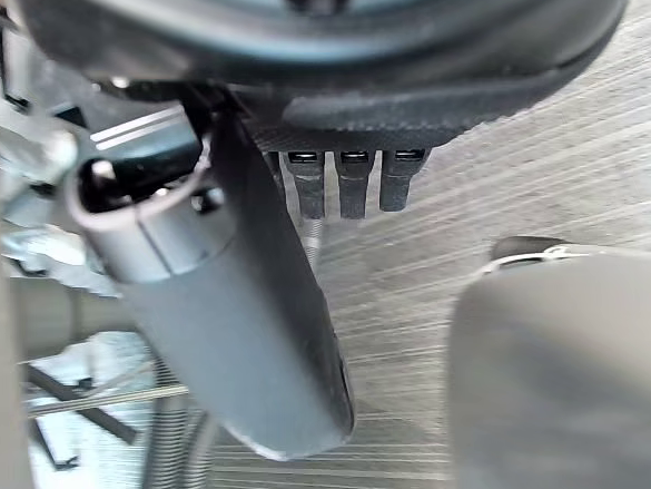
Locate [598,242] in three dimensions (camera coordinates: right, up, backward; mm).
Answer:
(430, 4, -514)

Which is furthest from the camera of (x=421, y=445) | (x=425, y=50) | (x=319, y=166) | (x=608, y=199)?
(x=421, y=445)

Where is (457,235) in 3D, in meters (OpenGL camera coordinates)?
(0.248, 0.017, -0.621)

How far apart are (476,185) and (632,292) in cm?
53.2

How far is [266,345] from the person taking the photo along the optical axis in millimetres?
60

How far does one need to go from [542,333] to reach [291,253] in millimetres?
70

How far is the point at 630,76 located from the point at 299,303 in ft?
2.29

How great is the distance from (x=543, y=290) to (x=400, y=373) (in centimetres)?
64.1

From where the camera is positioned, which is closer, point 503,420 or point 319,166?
point 503,420

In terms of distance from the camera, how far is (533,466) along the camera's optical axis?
0.07 meters

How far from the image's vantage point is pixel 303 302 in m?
0.07

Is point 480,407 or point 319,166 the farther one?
point 319,166

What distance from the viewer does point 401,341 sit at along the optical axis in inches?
26.55

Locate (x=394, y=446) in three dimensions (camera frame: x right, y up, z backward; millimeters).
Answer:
(143, -418, -682)

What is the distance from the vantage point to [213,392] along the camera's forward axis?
0.204ft

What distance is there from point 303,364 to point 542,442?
0.06 metres

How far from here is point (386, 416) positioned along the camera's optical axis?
0.69 meters

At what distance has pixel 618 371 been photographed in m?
0.08

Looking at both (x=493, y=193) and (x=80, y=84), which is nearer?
(x=80, y=84)

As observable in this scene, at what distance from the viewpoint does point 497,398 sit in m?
0.08

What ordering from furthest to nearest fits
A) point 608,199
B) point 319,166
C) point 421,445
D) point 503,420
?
point 421,445, point 608,199, point 319,166, point 503,420

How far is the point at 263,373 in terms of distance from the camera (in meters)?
0.06

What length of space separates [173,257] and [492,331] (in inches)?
3.35
